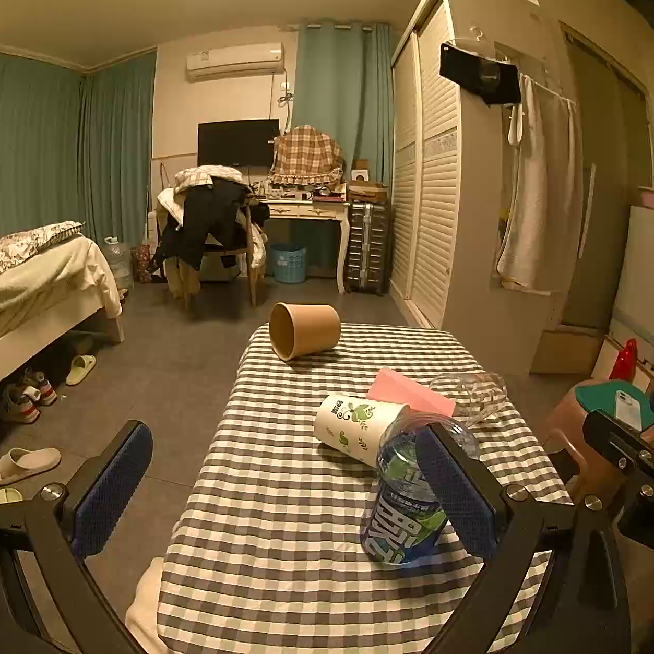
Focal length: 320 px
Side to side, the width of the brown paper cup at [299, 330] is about 3 inches.
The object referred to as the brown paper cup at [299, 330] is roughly 4 inches long.
